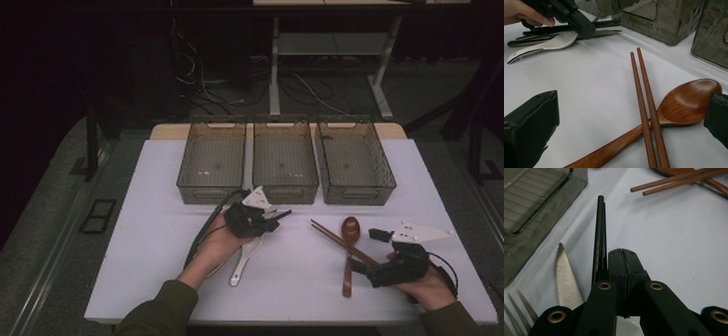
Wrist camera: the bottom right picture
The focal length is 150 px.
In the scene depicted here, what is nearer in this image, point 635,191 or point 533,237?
point 533,237

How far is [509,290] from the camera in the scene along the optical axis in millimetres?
115

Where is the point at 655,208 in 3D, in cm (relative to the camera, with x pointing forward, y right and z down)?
(17.4, 4.4, -4.9)

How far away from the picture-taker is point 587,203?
16.7cm

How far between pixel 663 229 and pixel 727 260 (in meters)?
0.07

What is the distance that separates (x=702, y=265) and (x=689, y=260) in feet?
0.04

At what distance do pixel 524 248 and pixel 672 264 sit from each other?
0.13m

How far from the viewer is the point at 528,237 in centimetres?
11.6

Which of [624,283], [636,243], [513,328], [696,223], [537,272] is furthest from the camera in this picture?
[696,223]

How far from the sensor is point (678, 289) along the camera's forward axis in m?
0.13

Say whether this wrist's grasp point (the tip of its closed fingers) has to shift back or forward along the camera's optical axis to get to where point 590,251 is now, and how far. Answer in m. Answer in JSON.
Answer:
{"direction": "forward", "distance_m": 0.026}

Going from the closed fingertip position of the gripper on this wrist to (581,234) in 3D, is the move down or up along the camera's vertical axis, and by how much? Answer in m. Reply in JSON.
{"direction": "up", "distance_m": 0.024}

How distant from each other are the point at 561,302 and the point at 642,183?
6.52 inches

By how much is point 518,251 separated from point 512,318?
5.0cm

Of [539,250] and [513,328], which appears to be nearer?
[513,328]

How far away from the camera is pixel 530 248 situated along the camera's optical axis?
0.12 meters

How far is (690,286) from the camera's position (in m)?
0.13

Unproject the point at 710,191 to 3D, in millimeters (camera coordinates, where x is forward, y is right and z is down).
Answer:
(198, 120, -77)

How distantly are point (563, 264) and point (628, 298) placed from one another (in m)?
0.08

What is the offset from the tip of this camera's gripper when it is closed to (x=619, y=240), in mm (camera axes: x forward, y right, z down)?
(34, 0, -19)

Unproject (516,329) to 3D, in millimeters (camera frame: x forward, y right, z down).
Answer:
(103, -71, 55)

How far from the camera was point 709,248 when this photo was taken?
6.11 inches

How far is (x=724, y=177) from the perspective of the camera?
212 mm

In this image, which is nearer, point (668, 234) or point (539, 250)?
point (539, 250)

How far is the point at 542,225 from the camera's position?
0.418 feet

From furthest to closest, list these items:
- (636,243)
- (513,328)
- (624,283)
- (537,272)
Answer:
(636,243)
(537,272)
(513,328)
(624,283)

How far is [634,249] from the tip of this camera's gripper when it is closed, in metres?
0.04
